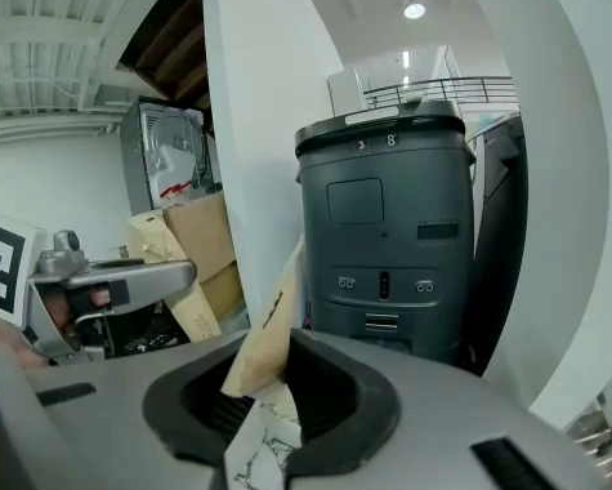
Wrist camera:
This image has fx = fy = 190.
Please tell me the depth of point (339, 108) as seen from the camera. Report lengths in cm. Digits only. 154
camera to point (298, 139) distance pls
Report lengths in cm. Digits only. 52
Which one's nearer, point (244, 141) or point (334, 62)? point (244, 141)
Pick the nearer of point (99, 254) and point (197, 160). point (197, 160)
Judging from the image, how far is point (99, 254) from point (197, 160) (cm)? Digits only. 207
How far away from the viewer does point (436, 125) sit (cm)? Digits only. 41
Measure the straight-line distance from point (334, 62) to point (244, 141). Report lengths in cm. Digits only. 233
